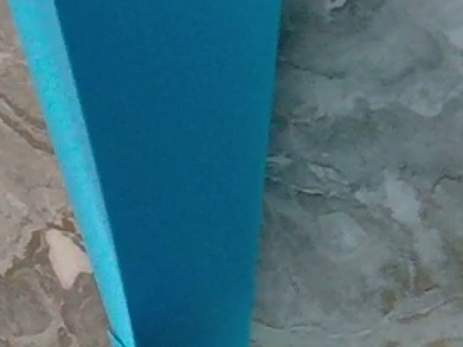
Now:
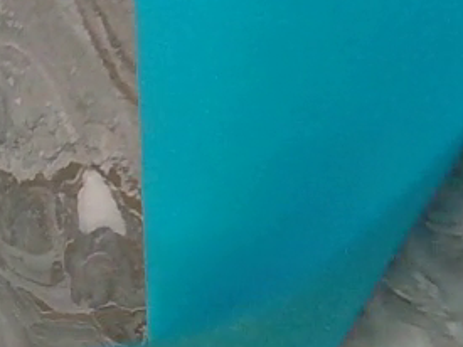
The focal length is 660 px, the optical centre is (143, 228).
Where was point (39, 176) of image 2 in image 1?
[15, 259]
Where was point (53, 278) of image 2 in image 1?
[62, 346]
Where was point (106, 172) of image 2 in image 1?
[61, 225]
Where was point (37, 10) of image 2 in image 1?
out of view
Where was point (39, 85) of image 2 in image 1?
out of view
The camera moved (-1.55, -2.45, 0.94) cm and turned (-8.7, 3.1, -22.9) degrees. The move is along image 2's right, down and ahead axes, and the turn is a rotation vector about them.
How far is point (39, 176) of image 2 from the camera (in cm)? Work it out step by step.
Same point in image 1: (15, 259)
Lens distortion: small
Corrected for the turn = (15, 259) rotated by (8.7, -3.1, 22.9) degrees = (-5, 100)
Parallax in y = 100 - 176 = -76 px
Pixels from centre = 100 - 228 = -128 px
Depth = (focal length · move down - pixels from centre · move ahead) / parallax = (660 · (-2.45) - (-128) · 0.94) / (-76) = (-1617 - (-120.32)) / (-76) = -1496.68 / (-76) = 19.7 cm
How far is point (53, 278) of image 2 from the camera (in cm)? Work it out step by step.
Same point in image 1: (62, 346)
Lens distortion: small
Corrected for the turn = (62, 346) rotated by (8.7, -3.1, 22.9) degrees = (8, 200)
Parallax in y = 200 - 278 = -78 px
Pixels from centre = 200 - 228 = -28 px
Depth = (focal length · move down - pixels from centre · move ahead) / parallax = (660 · (-2.45) - (-28) · 0.94) / (-78) = (-1617 - (-26.32)) / (-78) = -1590.68 / (-78) = 20.4 cm
